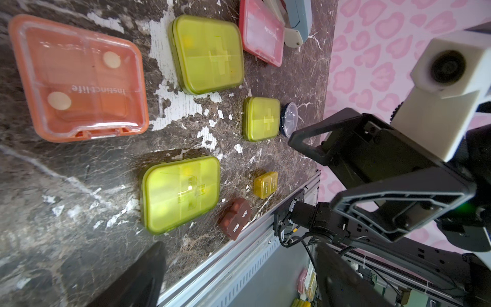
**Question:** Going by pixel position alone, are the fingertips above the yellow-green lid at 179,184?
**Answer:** No.

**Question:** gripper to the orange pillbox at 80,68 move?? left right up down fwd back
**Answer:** 11.0 cm to the left, 8.3 cm up and 6.9 cm forward to get there.

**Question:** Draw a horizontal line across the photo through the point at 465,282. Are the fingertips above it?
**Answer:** Yes.

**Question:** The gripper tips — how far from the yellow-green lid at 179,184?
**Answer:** The fingertips are 11.3 cm from the yellow-green lid at 179,184.

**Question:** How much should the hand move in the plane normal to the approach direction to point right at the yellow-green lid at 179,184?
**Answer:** In gripper coordinates, pointing the fingers straight at the yellow-green lid at 179,184 calls for a shift of 6.4 cm to the left and 2.5 cm down.

